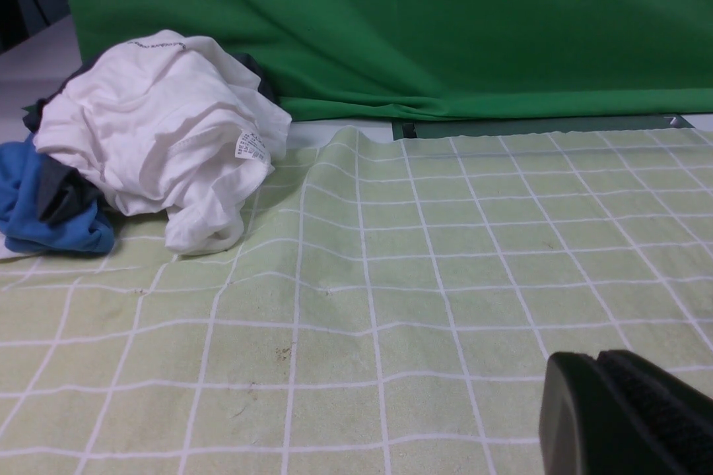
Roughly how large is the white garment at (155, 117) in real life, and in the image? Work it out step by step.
True size ≈ 16.9 cm
Edge pixels: (90, 69), (254, 191)
Size in pixels = √((254 - 90)² + (191 - 69)²) = 204 px
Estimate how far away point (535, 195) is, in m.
0.487
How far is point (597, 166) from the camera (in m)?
0.527
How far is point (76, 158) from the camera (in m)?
0.442
